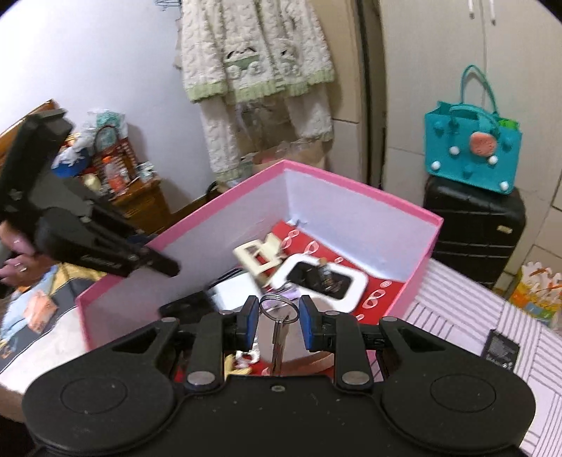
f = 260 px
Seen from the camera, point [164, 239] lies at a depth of 25 centimeters.
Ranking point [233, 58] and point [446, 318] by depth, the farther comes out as point [233, 58].
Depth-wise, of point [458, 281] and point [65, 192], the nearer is point [65, 192].
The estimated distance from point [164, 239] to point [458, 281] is 35 centimeters.
